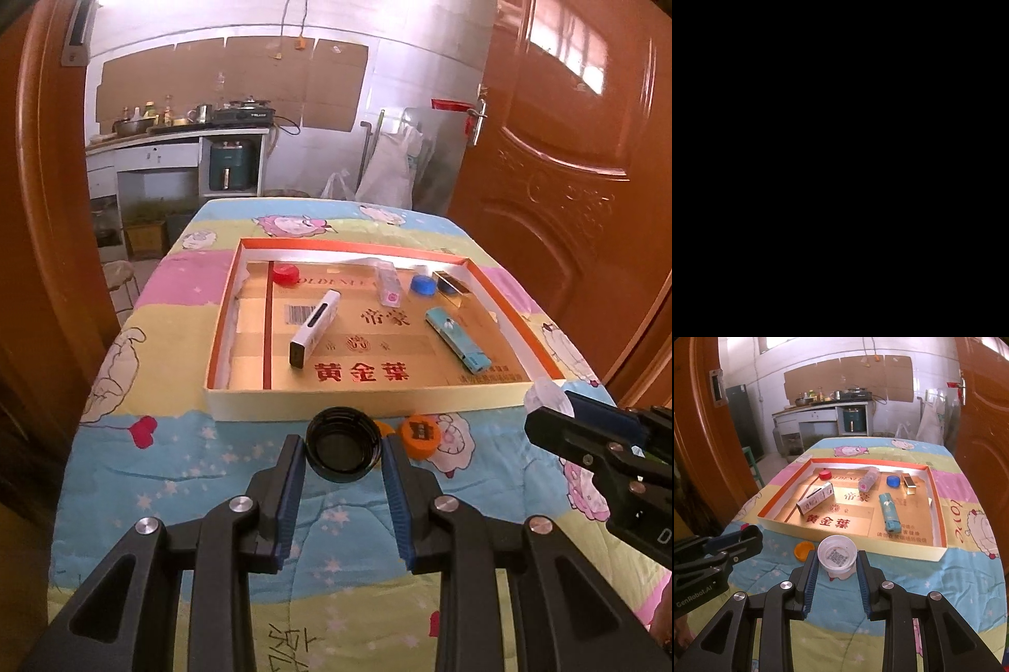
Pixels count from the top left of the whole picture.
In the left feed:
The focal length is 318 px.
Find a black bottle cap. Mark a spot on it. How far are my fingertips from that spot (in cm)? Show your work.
Where the fingertips would meet: pixel (344, 444), depth ≈ 13.1 cm
Black bottle cap: pixel (342, 448), depth ≈ 12.6 cm
Forward = object depth − fingertip depth = 12.6 − 13.1 = -0.5 cm
Right of the fingertips ≈ -0.1 cm
Down from the fingertips ≈ 0.1 cm
Distance = √(forward² + right² + down²) = √((-0.5)² + (-0.1)² + 0.1²) = 0.5 cm
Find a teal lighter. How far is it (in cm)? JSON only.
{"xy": [457, 346], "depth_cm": 28.1}
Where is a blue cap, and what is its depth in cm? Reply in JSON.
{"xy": [423, 286], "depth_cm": 35.2}
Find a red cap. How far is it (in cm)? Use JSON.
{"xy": [287, 274], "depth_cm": 32.1}
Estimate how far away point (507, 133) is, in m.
0.67
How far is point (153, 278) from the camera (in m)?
0.31
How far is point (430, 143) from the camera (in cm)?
145.2
